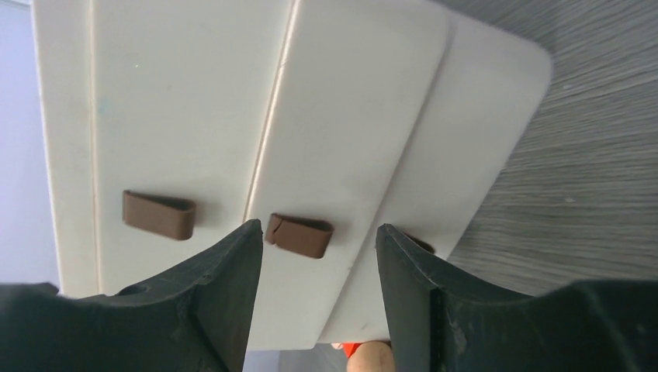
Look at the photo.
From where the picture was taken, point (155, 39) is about 136 mm away.
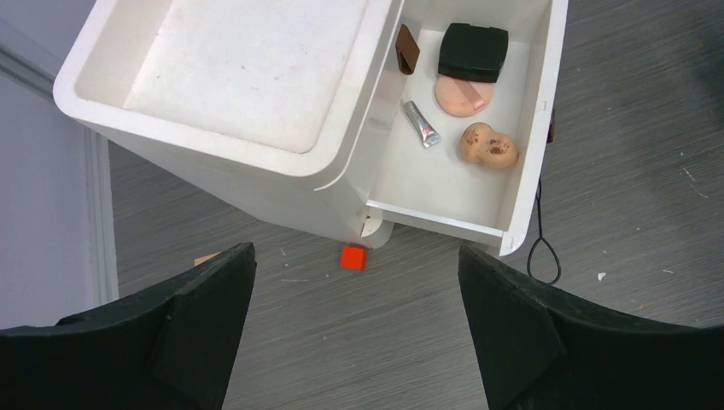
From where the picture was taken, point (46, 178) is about 544 mm away.
